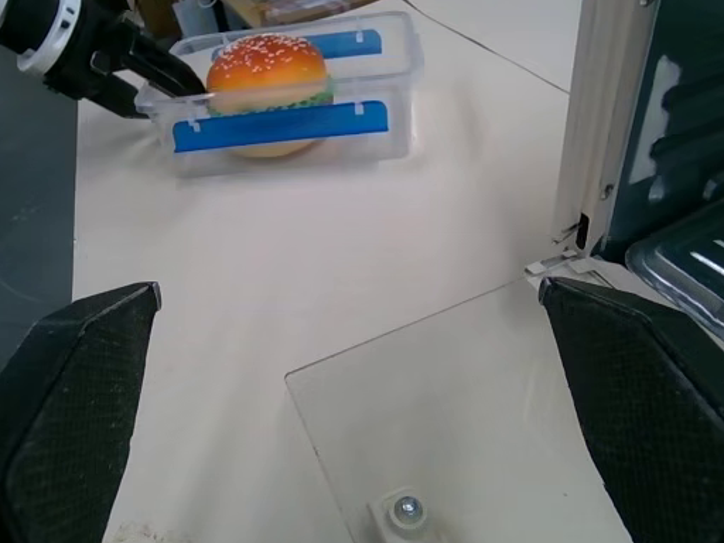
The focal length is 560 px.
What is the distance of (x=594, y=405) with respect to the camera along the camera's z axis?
0.288 feet

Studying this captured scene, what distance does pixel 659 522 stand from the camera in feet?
0.238

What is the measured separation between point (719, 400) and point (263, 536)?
187mm

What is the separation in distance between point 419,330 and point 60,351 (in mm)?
220

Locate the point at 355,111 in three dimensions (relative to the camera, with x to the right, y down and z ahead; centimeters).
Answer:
(-0.5, -10.9, 37.8)

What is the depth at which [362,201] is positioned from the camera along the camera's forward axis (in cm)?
36.8

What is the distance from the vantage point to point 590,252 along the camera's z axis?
0.260 metres

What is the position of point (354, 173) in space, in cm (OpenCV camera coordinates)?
(-0.6, -7.0, 39.5)

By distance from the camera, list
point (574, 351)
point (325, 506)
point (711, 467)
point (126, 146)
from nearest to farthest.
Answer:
point (711, 467) → point (574, 351) → point (325, 506) → point (126, 146)

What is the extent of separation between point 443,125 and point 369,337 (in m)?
0.214

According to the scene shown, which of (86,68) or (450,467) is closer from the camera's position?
(450,467)

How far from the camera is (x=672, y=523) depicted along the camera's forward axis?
0.070m

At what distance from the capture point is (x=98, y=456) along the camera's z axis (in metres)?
0.073

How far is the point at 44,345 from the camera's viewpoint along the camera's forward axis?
0.068 metres

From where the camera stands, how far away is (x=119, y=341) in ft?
0.268

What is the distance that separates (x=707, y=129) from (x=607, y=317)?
200mm

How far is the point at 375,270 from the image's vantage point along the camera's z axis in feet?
1.029

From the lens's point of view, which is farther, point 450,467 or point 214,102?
point 214,102

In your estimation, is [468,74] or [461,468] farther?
[468,74]

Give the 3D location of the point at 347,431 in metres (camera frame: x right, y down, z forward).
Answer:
(-0.007, 0.068, 0.240)

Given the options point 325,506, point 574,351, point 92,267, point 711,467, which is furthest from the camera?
point 92,267

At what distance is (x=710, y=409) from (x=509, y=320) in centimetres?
21.2

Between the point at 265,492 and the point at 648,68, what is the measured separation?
0.712ft
